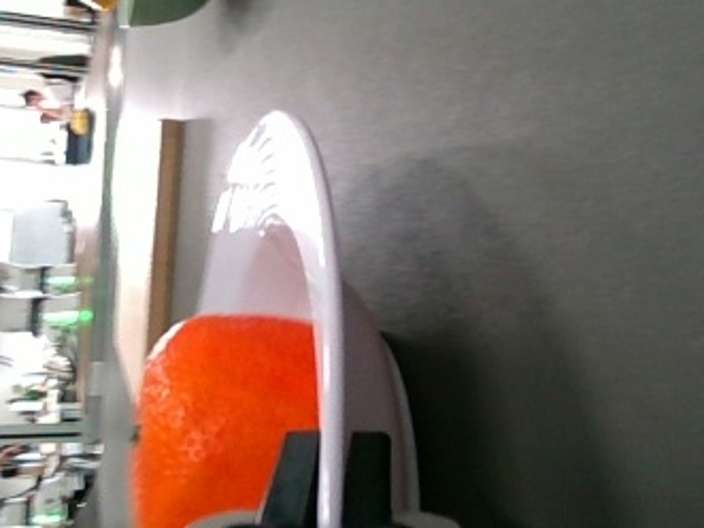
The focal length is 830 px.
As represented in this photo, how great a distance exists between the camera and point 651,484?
128mm

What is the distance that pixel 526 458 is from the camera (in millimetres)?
161

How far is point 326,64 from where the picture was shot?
29.2cm

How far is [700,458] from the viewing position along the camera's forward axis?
11.8 centimetres

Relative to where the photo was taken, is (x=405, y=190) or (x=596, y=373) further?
(x=405, y=190)

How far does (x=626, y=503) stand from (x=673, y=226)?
0.045 m

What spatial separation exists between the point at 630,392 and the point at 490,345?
0.046 metres

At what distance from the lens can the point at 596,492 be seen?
5.54 inches

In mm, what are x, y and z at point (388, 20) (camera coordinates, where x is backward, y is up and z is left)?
(-239, 72, -11)

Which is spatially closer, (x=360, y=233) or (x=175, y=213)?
(x=360, y=233)

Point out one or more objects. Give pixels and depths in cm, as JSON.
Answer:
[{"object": "orange", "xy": [228, 407], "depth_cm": 19.0}, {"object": "plate", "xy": [303, 220], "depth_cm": 17.0}]

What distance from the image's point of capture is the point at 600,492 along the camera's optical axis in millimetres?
139

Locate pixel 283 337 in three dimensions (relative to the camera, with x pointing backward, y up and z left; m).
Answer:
(-0.204, -0.018, 0.016)

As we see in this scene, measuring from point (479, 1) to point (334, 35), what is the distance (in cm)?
10.8

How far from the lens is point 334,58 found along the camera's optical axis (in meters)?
0.284

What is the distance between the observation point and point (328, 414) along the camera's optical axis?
0.144m

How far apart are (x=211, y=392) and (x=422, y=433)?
5.2cm

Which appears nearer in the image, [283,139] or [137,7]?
[283,139]
